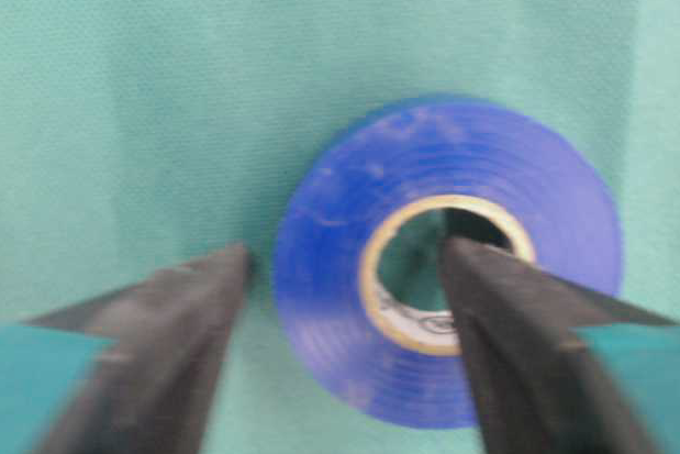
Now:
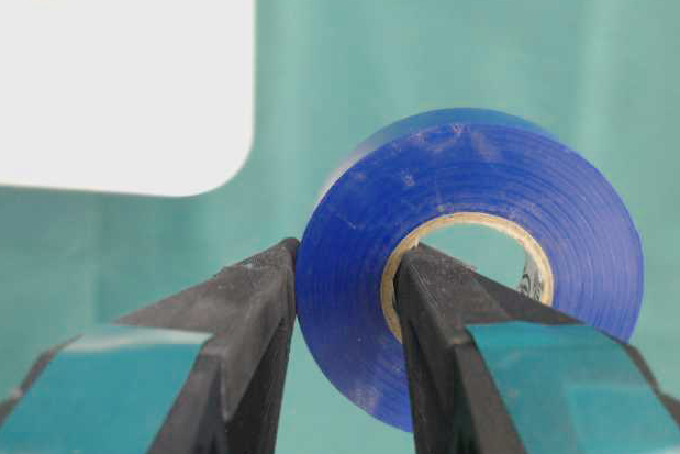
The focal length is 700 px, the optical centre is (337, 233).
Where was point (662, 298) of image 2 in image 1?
out of view
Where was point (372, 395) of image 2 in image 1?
moved
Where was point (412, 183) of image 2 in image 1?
moved
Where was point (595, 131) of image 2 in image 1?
[671, 40]
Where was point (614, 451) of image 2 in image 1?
on the gripper
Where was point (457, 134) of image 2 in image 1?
moved
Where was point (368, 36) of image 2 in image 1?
out of view
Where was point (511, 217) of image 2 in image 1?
moved
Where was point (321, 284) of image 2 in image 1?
moved
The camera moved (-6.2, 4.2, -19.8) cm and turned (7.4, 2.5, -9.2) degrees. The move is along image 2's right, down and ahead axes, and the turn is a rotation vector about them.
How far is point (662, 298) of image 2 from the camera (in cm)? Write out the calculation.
Same point in image 1: out of view, so can't triangulate
Depth ≈ 37.2 cm
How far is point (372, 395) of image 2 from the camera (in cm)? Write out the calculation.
Same point in image 1: it moved, so can't triangulate
Depth ≈ 16.1 cm
